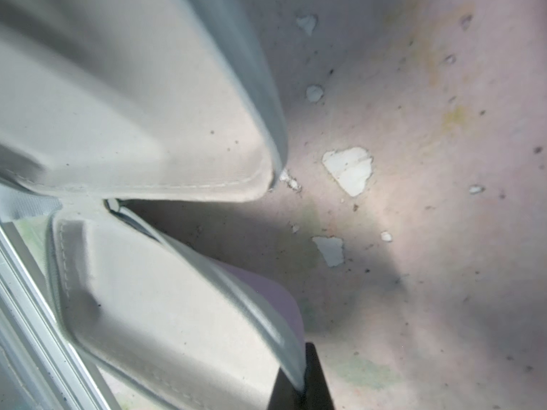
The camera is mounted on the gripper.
Prompt: I need to know: is the spot at pixel (106, 276) over 10 centimetres from the camera? Reply YES or NO.
Response: YES

Prompt: Straight-line distance, the spot at pixel (13, 355) to the spot at pixel (524, 19) in centimeters? Reply in plain English.
Response: About 43.7 centimetres.

Prompt: The spot at pixel (492, 101) from the spot at pixel (18, 316), distance in centimeters? Reply in plain English.
Response: I'd say 37.2 centimetres.

Prompt: Give me the depth of the spot at pixel (18, 316). Give it in centimeters. Reply in plain English.
Response: The depth is 24.0 centimetres.

Prompt: If you stretched a string from the spot at pixel (106, 276) straight to the spot at pixel (358, 59), how long would it be in centimeters? Reply in plain English.
Response: Around 17.1 centimetres, point to point.

Prompt: I need to know which of the spot at pixel (13, 355) and the spot at pixel (504, 288) is farther from the camera. Reply in plain English.
Response: The spot at pixel (13, 355), I'd say.

Prompt: What's the depth to the spot at pixel (524, 19) in centimeters? Reply in plain English.
Response: It's roughly 7.2 centimetres from the lens.

